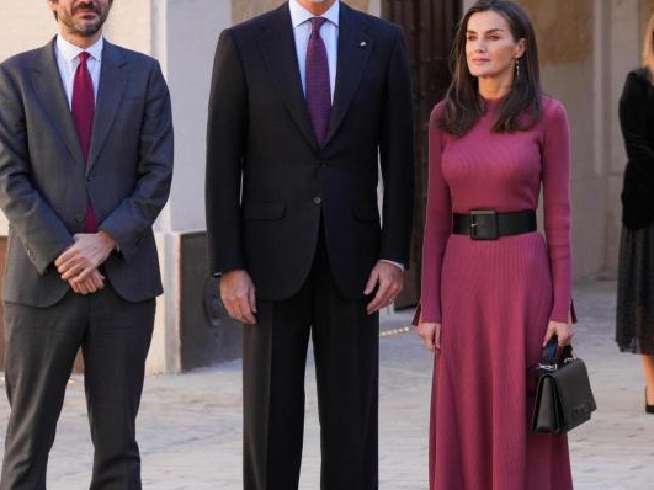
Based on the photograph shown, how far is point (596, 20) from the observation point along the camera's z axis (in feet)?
79.6

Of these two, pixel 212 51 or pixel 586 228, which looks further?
pixel 586 228

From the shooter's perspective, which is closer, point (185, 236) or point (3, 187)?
point (3, 187)

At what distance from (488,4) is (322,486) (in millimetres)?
1510

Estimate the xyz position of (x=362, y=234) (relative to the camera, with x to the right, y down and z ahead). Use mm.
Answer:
(105, -31, 9260)

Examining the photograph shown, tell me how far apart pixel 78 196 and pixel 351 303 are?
2.83ft

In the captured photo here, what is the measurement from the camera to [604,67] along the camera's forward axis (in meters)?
24.4

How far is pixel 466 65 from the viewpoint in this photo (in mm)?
9286

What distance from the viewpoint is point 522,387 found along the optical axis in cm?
906

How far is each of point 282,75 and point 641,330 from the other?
5.63 metres

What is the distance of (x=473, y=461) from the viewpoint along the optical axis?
9.14 metres

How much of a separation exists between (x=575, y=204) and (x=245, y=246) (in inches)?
567

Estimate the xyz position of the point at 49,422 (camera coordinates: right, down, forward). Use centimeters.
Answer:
(-81, 52, 916)

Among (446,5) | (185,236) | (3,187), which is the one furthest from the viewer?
(446,5)

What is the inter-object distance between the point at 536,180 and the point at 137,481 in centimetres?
147

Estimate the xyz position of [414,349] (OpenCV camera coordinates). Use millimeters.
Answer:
(513, 611, 18440)

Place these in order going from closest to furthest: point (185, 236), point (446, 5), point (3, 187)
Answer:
point (3, 187)
point (185, 236)
point (446, 5)

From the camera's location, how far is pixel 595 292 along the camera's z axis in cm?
2264

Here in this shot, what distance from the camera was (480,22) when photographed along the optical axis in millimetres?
9202

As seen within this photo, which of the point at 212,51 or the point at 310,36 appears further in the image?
the point at 212,51

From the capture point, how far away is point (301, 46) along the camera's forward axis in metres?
9.33

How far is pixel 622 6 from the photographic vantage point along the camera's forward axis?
960 inches

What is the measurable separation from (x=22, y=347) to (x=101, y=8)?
1017mm
